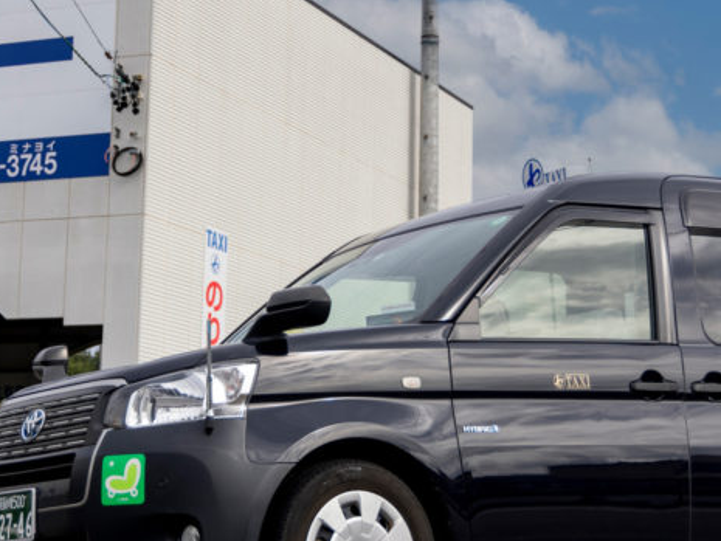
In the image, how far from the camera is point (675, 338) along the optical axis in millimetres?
7768

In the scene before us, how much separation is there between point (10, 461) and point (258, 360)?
49.9 inches

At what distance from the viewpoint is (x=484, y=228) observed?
7765mm

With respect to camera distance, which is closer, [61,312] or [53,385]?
[53,385]

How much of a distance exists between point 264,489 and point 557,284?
1.61 m

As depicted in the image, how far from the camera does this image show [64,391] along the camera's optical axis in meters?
7.41

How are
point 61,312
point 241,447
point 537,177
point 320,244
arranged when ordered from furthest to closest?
1. point 537,177
2. point 320,244
3. point 61,312
4. point 241,447

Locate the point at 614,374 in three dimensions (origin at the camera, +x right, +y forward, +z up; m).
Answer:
(1.02, 7.52, -0.42)

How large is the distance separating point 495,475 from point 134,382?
4.71 feet

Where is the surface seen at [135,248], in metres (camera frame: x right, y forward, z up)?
(-2.71, 22.11, 0.26)

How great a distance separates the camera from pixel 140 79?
73.3ft

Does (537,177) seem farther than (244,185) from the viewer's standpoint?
Yes

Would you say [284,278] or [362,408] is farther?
[284,278]

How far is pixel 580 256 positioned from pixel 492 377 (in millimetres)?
786

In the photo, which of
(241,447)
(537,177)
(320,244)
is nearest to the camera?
(241,447)

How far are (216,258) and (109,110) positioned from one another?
13.2 feet

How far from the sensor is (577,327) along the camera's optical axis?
25.0 ft

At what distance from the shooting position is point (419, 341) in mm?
7211

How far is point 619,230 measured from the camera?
25.8 ft

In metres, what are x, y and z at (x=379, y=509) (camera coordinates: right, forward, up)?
(0.07, 6.91, -0.89)

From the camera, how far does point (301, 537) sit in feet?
22.2

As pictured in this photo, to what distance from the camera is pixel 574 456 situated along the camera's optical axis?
7336 millimetres

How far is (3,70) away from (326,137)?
578cm
